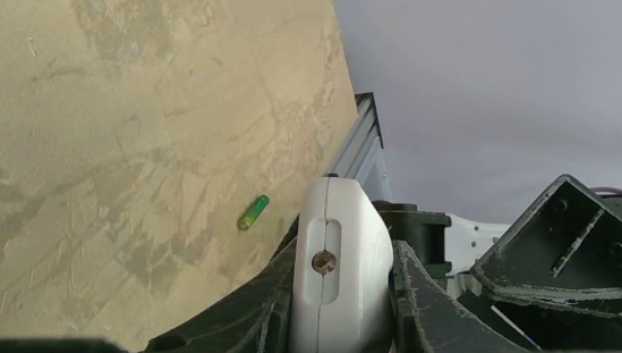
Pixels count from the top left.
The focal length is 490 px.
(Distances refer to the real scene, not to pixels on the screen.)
the point at (358,242) distance from the point at (582,198):
149 millimeters
the point at (49,305) distance from the point at (158,259):
79 millimeters
the point at (405,295) distance from the point at (141,312):
274 millimeters
depth reading for the point at (158,259):
347 millimeters
the point at (405,295) camera range:
97 millimeters
